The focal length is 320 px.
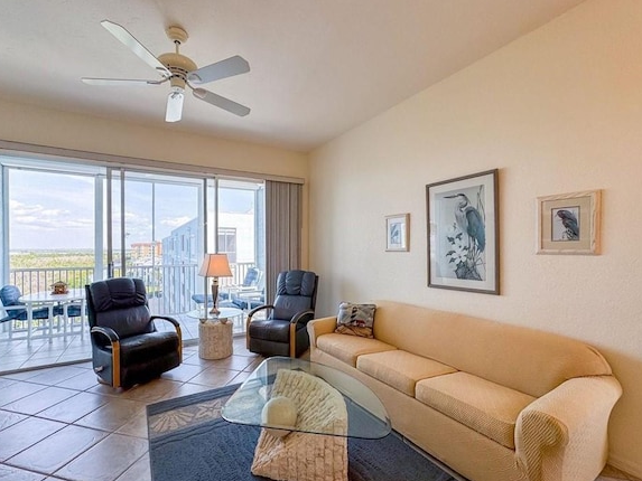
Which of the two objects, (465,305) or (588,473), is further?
(465,305)

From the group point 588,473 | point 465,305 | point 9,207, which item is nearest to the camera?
point 588,473

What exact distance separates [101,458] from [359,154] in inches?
151

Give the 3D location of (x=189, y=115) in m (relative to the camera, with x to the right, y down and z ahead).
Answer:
(-1.55, -1.47, 3.72)

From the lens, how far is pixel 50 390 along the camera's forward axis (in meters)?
2.88

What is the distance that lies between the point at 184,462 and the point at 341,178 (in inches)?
142

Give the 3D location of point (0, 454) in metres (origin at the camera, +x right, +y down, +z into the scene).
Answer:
(-2.08, 1.39, 1.95)

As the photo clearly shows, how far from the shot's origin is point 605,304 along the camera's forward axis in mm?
2034

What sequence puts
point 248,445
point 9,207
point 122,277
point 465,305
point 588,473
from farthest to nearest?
point 9,207 → point 122,277 → point 465,305 → point 248,445 → point 588,473

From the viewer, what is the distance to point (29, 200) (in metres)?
4.47

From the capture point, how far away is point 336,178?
4.62 metres

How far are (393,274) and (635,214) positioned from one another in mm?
2029

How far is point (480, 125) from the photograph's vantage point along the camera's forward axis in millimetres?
2756

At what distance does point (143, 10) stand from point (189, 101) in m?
1.33

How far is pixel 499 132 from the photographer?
103 inches

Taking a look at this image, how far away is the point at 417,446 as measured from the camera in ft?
7.24

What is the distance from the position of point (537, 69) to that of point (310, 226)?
3.48 meters

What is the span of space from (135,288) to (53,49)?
7.65 feet

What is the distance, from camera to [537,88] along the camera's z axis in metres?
2.38

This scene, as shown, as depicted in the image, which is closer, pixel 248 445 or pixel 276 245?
pixel 248 445

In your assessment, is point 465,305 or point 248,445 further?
point 465,305

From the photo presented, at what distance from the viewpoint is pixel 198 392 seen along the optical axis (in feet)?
9.63

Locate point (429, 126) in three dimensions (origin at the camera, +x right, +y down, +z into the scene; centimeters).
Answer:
(105, -111, 320)
